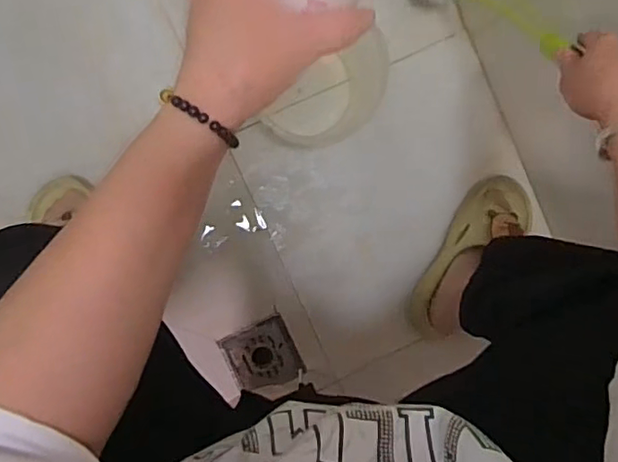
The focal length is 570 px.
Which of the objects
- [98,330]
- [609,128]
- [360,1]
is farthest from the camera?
[609,128]

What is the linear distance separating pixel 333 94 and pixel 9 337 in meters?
0.62

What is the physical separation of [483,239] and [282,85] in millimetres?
556

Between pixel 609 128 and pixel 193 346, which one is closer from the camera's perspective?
pixel 609 128

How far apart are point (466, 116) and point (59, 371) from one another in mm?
723

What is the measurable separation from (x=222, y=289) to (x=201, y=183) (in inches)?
20.72

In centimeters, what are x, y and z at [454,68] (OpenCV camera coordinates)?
(21.5, -24.0, 85.6)

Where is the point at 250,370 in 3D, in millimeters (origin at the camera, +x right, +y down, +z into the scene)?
(-86, 205, 839)

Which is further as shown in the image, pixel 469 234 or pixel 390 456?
pixel 469 234

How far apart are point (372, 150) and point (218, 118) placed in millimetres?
602

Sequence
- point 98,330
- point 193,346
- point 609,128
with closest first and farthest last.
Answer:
point 98,330
point 609,128
point 193,346

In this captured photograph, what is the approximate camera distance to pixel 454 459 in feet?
1.01

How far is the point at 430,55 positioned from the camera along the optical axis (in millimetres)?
857

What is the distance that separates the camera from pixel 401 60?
86.3 cm

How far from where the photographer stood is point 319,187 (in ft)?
2.84

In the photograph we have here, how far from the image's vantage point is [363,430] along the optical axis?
1.067 feet

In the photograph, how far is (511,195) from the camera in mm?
838

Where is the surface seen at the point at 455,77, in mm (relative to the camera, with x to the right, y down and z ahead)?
(217, -228, 858)

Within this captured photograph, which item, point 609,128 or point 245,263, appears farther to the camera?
point 245,263

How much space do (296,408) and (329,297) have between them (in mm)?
491

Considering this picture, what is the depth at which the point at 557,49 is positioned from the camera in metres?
0.58

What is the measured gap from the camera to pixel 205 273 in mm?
808

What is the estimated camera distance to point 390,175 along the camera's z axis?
88.0cm
